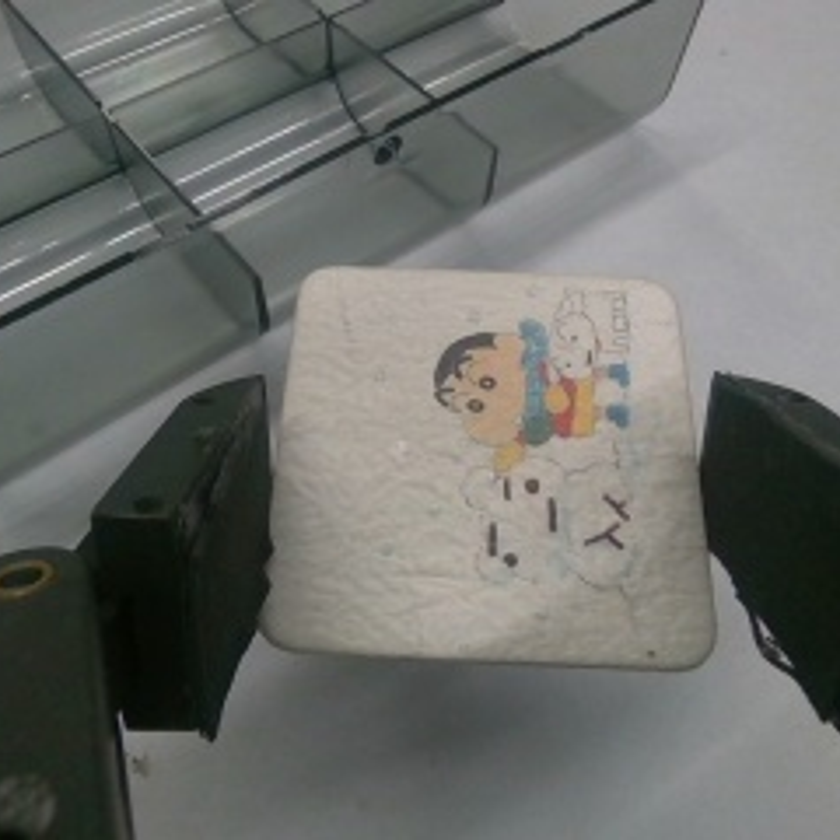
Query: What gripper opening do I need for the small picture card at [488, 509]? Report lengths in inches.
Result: I'd estimate 2.0 in.
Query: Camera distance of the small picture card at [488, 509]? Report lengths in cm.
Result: Roughly 9.0 cm from the viewpoint.
